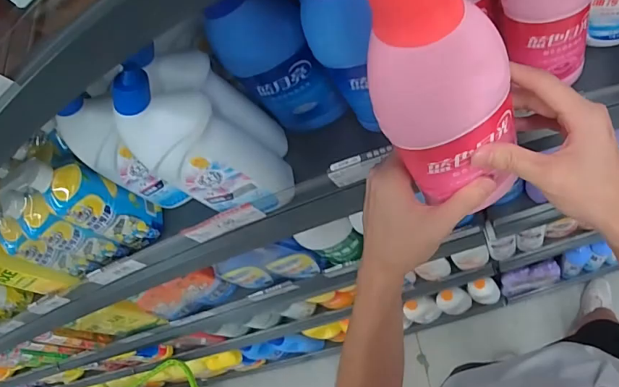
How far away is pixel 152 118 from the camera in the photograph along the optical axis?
346 millimetres

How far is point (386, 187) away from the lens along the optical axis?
333 mm

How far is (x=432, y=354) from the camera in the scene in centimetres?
143.1

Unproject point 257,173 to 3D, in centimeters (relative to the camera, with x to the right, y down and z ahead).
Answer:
(-5.4, -2.1, 45.6)

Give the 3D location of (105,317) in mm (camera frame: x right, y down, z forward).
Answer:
(-437, 230, 829)

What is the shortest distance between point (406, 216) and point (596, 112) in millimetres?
160

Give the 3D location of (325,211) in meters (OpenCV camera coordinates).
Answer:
(0.020, 0.021, 0.540)

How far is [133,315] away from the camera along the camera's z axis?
855mm

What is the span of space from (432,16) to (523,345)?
4.437ft

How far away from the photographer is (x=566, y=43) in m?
0.34

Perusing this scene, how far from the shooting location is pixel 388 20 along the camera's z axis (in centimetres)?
20.0

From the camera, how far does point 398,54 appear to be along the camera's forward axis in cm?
21.3

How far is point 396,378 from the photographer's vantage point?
16.64 inches

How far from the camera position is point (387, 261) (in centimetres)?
34.6
